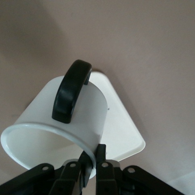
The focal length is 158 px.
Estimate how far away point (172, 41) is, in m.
0.340
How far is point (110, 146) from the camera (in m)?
0.479
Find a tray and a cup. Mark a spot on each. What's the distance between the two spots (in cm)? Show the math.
Tray: pixel (125, 130), depth ≈ 45.1 cm
Cup: pixel (70, 118), depth ≈ 12.7 cm
Difference in the image plane ≈ 11.4 cm
Depth difference = 45.1 - 12.7 = 32.4 cm
Straight-line distance = √(difference in the image plane² + depth difference²) = √(11.4² + 32.4²) = 34.3 cm
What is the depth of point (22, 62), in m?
0.323
